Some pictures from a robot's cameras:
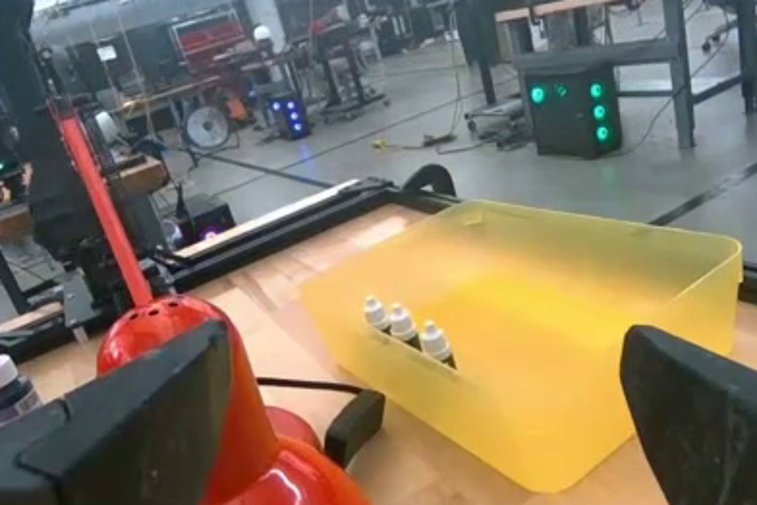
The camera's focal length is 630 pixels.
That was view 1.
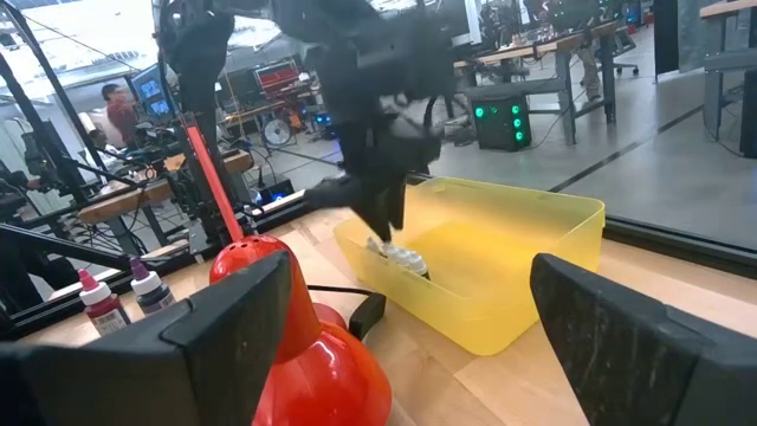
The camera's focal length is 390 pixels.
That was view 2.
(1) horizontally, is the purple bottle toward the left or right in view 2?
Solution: left
